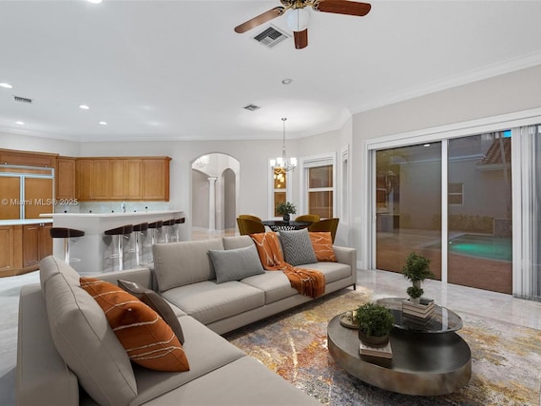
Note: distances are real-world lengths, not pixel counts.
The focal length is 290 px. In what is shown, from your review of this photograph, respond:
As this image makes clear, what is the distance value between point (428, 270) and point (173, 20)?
3.23m

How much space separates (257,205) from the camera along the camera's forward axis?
24.7 ft

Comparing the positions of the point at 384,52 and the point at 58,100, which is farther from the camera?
the point at 58,100

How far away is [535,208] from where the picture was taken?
12.0ft

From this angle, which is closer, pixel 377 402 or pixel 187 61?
pixel 377 402

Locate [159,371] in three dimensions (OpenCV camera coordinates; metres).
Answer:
(-0.52, 0.79, 1.33)

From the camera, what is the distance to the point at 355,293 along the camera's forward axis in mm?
3831

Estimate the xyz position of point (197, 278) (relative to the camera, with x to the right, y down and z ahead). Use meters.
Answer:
(-0.73, 0.75, 2.84)

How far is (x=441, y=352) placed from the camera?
6.41ft

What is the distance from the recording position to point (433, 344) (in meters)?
2.05

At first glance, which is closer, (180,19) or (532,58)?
(180,19)

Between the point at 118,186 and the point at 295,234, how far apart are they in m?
5.56

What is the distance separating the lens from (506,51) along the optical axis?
3474mm

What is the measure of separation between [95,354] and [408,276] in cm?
224

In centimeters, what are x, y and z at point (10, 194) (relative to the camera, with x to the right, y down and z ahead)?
(-571, -19, 613)

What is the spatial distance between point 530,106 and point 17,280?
753 cm

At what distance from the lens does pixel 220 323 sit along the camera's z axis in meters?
2.41

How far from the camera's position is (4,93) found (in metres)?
4.48

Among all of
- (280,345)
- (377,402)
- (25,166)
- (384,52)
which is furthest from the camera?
(25,166)

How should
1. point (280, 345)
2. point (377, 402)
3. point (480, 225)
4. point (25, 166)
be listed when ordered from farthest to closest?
1. point (25, 166)
2. point (480, 225)
3. point (280, 345)
4. point (377, 402)

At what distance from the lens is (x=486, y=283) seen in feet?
13.5

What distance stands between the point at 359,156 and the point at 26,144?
7.60 meters

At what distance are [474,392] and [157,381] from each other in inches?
78.7
